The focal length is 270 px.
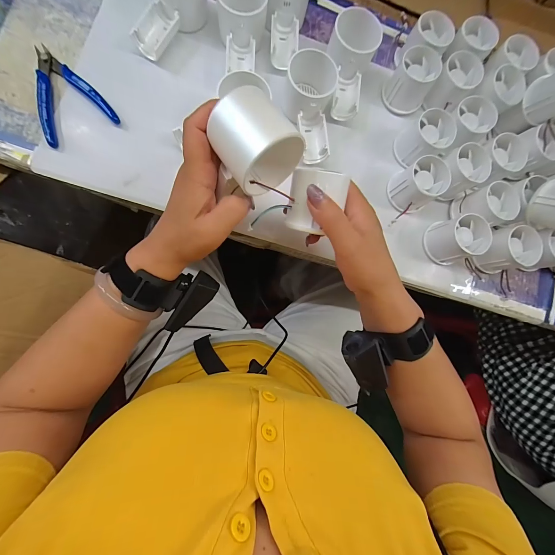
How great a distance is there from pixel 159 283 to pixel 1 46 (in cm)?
34.5

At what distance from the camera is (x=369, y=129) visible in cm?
36.6

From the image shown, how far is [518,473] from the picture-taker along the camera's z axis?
1.967 feet

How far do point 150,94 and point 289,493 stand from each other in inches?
16.75

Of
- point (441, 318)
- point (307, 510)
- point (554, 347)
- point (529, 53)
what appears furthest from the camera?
point (441, 318)

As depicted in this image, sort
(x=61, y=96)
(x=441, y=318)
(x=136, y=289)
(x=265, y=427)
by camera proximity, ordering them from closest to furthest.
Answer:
(x=265, y=427) < (x=136, y=289) < (x=61, y=96) < (x=441, y=318)

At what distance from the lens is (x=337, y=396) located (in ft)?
1.503

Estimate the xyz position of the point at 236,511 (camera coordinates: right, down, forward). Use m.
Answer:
(-0.024, 0.138, 0.157)

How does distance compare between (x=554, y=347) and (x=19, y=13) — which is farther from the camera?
(x=554, y=347)

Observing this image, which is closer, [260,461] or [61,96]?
[260,461]

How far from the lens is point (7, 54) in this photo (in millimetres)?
305

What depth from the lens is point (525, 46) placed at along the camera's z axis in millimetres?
357

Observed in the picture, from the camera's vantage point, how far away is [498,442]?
0.611 m

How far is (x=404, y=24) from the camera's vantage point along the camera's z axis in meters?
0.377

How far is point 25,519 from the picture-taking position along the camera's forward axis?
0.477 ft

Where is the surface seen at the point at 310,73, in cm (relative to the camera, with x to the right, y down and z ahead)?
(4.3, -26.9, 34.9)

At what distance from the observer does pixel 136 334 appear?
0.891ft

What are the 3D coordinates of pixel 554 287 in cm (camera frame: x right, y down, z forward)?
(40.3, 1.5, 38.6)

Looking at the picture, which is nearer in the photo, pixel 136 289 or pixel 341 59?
pixel 136 289

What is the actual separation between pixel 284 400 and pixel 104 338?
177mm

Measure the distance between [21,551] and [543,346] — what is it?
0.802 m

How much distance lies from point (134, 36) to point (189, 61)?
6.3 centimetres

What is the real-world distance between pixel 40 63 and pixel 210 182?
0.288m
